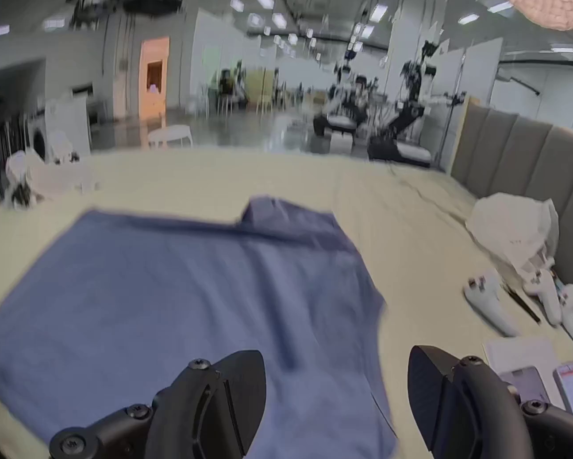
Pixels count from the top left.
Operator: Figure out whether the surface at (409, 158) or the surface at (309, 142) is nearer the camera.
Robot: The surface at (409, 158).
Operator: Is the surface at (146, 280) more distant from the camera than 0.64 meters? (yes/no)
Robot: No.
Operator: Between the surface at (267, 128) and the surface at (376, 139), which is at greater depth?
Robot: The surface at (267, 128).
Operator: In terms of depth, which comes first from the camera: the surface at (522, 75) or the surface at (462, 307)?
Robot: The surface at (462, 307).
